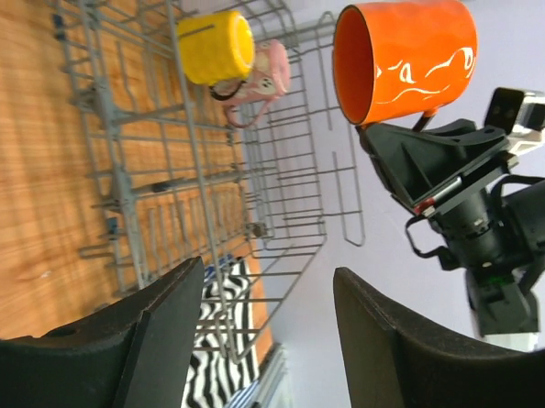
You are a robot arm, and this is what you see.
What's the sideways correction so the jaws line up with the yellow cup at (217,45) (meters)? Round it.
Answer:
Left by 0.08 m.
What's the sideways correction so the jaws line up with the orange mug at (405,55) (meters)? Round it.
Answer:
Right by 0.09 m.
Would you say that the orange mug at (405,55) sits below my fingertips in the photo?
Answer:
No.
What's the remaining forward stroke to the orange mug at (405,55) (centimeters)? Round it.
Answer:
17 cm.
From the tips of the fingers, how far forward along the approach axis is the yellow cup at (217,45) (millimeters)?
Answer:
403 mm.
